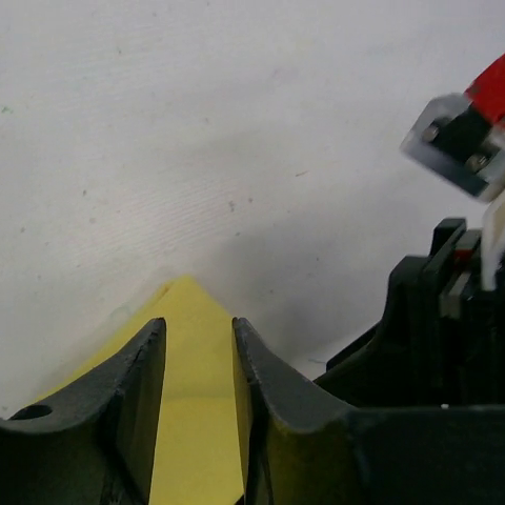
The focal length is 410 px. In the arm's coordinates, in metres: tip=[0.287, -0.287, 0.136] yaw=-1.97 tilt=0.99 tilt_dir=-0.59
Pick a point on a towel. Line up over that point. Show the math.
Towel: pixel (190, 421)
Going straight down, the gripper lands at: (154, 316)
Gap right in the picture: about 0.022 m
Gap up in the picture: about -0.065 m
Picture right, in the arm's axes = (cos(yaw), sin(yaw)) = (cos(-1.97), sin(-1.97)) = (-0.389, -0.921)
Picture up, in the arm's axes = (-sin(yaw), cos(yaw)) = (0.921, -0.389)
Move = gap right * picture right + gap up * picture up = 0.022 * (-0.389, -0.921) + (-0.065) * (0.921, -0.389) = (-0.068, 0.005) m
Target = tip + move = (0.287, -0.287) + (-0.068, 0.005) = (0.219, -0.282) m
Length of the move = sqrt((-0.068)^2 + 0.005^2) = 0.068 m
Lined up to begin with (within 0.02 m)? 0.068 >= 0.02, so no
